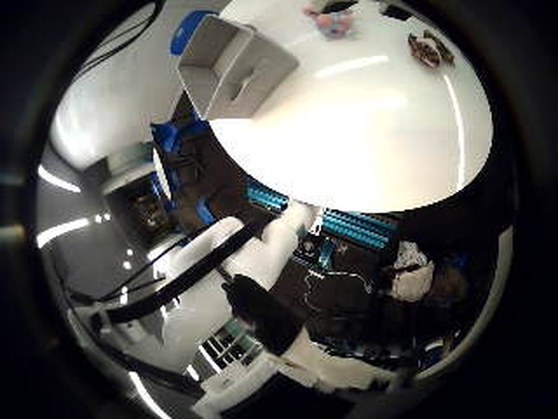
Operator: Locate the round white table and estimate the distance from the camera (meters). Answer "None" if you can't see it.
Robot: (x=367, y=149), 0.234 m
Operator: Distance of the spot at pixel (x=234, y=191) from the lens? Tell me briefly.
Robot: The camera sees the spot at pixel (x=234, y=191) at a depth of 2.091 m.
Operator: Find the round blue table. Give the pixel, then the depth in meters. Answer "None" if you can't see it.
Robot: None
